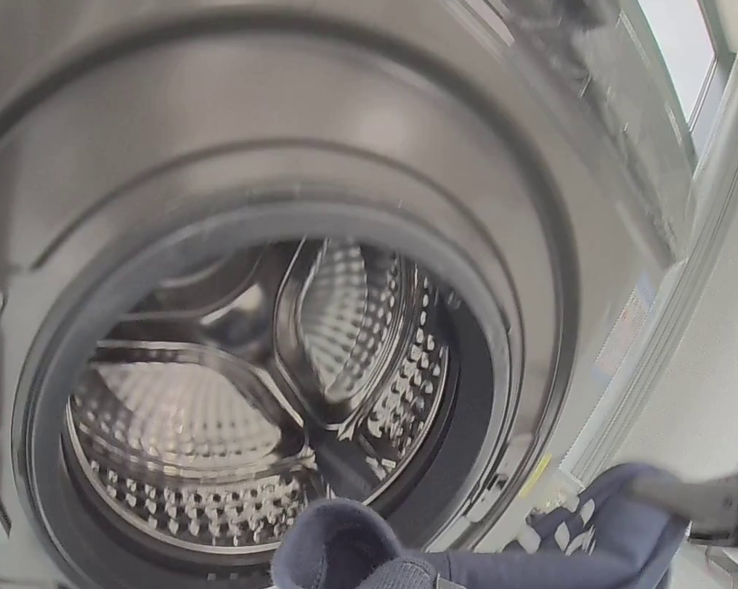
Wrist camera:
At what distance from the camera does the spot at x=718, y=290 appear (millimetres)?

1734

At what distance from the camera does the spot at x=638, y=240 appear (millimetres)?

287

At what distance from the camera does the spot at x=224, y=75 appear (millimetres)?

140

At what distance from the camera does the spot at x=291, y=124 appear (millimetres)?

159

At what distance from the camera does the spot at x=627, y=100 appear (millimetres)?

223

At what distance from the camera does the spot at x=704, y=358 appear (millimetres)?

1695

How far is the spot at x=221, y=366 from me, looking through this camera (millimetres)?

465

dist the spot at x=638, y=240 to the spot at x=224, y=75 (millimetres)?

325

